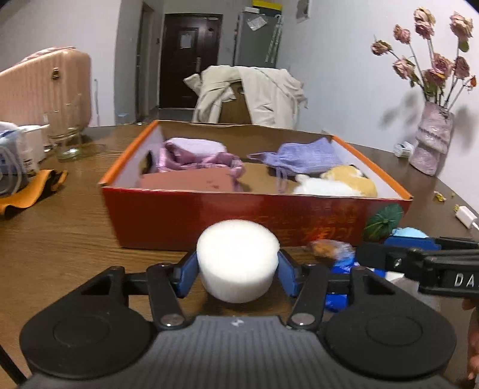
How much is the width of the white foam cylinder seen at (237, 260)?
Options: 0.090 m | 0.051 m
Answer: 0.051 m
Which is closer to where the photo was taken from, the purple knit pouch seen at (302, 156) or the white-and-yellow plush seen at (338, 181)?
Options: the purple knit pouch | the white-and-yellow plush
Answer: the white-and-yellow plush
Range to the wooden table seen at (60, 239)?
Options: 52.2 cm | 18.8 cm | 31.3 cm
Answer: 18.8 cm
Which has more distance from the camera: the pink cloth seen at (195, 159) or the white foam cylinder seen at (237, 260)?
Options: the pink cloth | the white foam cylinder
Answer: the pink cloth
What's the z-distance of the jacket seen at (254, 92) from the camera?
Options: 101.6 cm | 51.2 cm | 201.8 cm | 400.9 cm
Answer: 101.6 cm
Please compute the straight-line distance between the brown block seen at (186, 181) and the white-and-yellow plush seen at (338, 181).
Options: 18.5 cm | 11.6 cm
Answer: 18.5 cm
